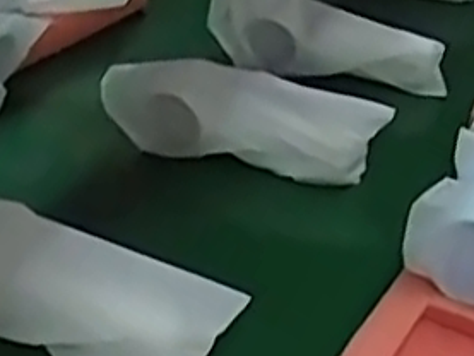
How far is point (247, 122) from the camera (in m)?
0.70
